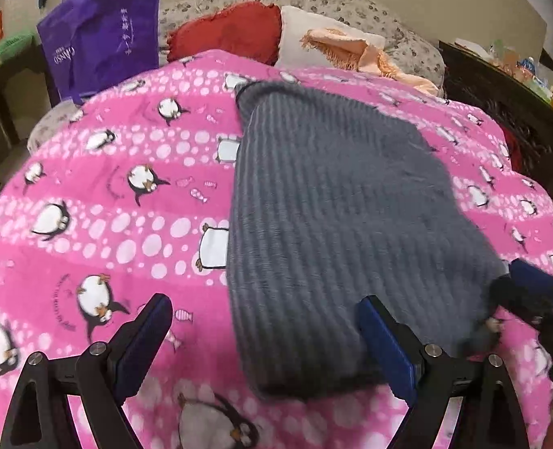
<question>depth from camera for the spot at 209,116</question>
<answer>The camera is 30.8 centimetres from the spot at 209,116.</answer>
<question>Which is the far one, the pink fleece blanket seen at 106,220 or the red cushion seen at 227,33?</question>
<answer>The red cushion, by depth.</answer>
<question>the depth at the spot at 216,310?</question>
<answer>Approximately 16.3 centimetres.</answer>
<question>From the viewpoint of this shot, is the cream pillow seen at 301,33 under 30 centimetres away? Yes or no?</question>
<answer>No</answer>
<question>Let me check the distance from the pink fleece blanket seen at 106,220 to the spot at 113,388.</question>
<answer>Estimated: 18.9 centimetres.</answer>
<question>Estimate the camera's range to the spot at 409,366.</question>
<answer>Estimated at 6.3 centimetres.</answer>
